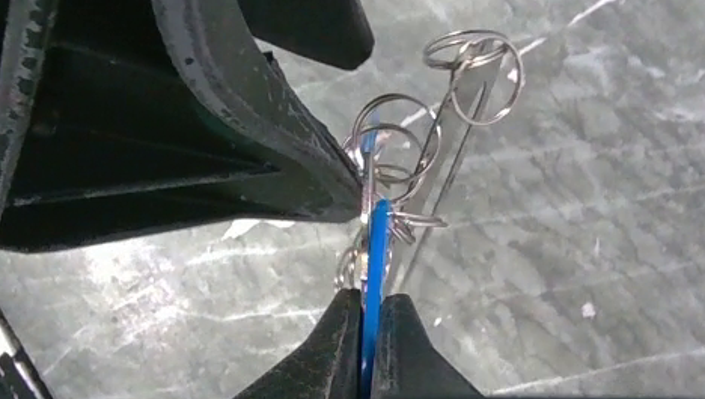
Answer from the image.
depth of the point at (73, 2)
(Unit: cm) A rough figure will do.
9

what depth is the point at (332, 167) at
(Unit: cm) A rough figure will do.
13

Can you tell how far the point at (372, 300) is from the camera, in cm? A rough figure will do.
13

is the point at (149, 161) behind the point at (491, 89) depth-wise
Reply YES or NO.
NO.

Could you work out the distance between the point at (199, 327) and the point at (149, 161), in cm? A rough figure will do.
19

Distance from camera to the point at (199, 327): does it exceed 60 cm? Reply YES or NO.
NO.

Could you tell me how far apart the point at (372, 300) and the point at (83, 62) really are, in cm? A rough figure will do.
6

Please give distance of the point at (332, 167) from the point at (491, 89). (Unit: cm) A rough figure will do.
19

